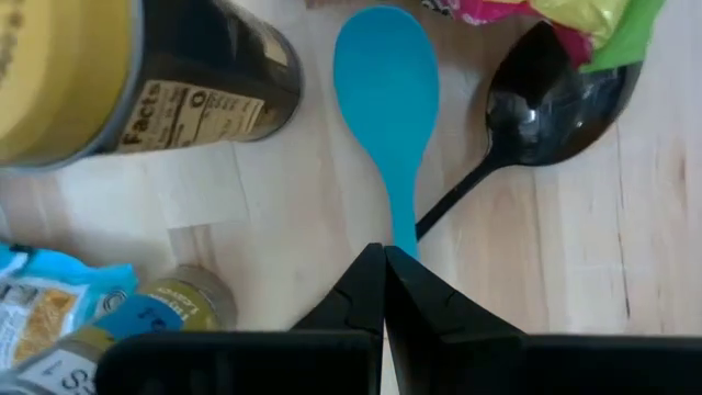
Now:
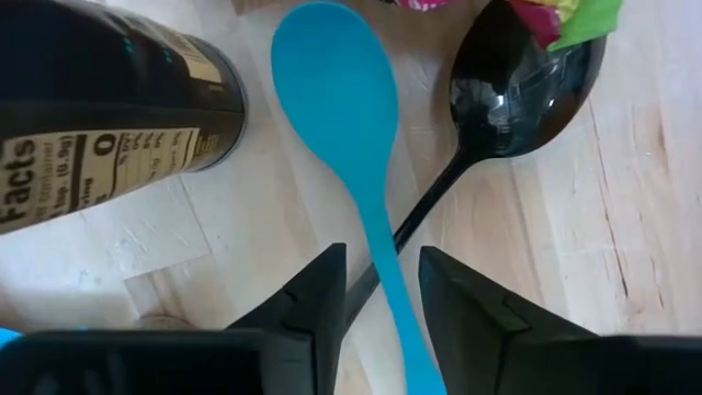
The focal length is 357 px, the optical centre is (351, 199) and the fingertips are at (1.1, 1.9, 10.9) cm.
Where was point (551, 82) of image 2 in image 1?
[582, 105]
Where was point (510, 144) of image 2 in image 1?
[536, 155]
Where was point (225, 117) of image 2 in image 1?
[284, 97]
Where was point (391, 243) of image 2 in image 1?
[414, 231]
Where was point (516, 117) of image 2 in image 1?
[544, 132]
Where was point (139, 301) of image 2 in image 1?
[179, 251]
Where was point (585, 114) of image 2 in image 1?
[611, 138]
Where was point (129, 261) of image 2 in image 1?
[175, 213]
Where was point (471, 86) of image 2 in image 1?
[506, 98]
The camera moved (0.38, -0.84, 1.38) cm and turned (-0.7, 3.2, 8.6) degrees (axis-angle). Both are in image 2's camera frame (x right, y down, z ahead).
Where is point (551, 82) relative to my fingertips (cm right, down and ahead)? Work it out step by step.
Same point in image 1: (582, 105)
Lens distortion: small, but the point shifts too little to triangulate reliably
Depth ~ 10.4 cm
Right of the camera = (x - centre x) * depth / focal length = (551 - 351) * 10.4 / 357 = 5.8 cm
Down from the camera = (y - centre y) * depth / focal length = (82 - 199) * 10.4 / 357 = -3.4 cm
Offset = (right, down, depth) - fingertips = (5.8, -3.4, 10.4) - (1.1, 1.9, 10.9) = (4.7, -5.3, -0.5) cm
Would closing now pinch that exact spot? no
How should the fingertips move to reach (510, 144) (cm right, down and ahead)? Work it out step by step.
Same point in image 1: (536, 155)
Lens distortion: small
With the camera's turn undone = (536, 155) rotated by (0.7, -3.2, -8.6) degrees = (503, 127)
Disparity in y = 127 - 144 = -17 px
Pixels from centre = 127 - 199 = -72 px
Depth = (focal length * move down - pixels from centre * move ahead) / disparity = (357 * (-0.84) - (-72) * 1.38) / (-17) = (-299.88 - (-99.36)) / (-17) = -200.52 / (-17) = 11.8 cm
Right of the camera = (x - centre x) * depth / focal length = (510 - 351) * 11.8 / 357 = 5.3 cm
Down from the camera = (y - centre y) * depth / focal length = (144 - 199) * 11.8 / 357 = -1.8 cm
Offset = (right, down, depth) - fingertips = (5.3, -1.8, 11.8) - (1.1, 1.9, 10.9) = (4.2, -3.7, 0.9) cm
Would closing now pinch that exact spot? no
